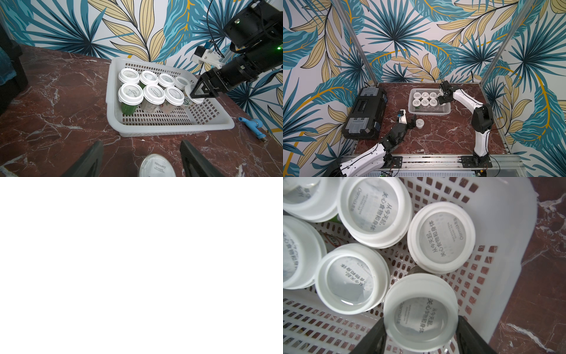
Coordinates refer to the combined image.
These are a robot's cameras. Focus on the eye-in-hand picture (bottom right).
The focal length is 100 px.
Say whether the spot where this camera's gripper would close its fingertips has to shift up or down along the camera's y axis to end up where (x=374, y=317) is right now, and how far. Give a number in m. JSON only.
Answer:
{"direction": "down", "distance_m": 0.045}

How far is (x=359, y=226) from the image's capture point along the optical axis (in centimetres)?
10.0

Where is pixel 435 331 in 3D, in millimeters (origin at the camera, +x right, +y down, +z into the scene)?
(11, 55, 87)

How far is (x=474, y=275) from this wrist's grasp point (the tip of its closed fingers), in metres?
0.070

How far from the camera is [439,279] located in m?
0.086

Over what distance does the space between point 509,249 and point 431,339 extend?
100 millimetres

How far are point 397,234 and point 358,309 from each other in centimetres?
8.3

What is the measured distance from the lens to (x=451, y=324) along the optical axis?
0.083 metres

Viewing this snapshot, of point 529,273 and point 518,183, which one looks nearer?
point 518,183

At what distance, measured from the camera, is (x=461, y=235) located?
0.329 ft

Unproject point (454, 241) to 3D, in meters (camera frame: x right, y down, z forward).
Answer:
(0.033, -0.022, 0.103)

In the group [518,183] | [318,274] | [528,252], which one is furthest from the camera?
[528,252]

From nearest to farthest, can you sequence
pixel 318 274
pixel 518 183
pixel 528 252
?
1. pixel 518 183
2. pixel 318 274
3. pixel 528 252

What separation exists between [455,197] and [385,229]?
0.267ft

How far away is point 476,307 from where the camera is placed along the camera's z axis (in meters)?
0.097

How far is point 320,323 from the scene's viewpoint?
15.7cm

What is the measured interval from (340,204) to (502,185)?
0.143 meters

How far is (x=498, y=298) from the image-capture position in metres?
0.087

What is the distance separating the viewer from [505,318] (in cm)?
20.4

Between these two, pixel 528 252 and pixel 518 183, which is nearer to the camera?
pixel 518 183

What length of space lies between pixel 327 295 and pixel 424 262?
0.104 m

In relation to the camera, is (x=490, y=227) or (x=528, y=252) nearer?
(x=490, y=227)

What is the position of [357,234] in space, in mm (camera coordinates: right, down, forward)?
(-61, -26, 94)

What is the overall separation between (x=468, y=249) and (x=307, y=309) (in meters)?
0.262

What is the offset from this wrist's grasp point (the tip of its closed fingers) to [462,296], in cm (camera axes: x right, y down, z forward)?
(4.6, -1.5, 2.0)

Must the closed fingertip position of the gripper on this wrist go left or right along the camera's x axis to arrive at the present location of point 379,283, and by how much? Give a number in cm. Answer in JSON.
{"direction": "left", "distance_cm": 4.5}

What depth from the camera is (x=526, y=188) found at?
78 mm
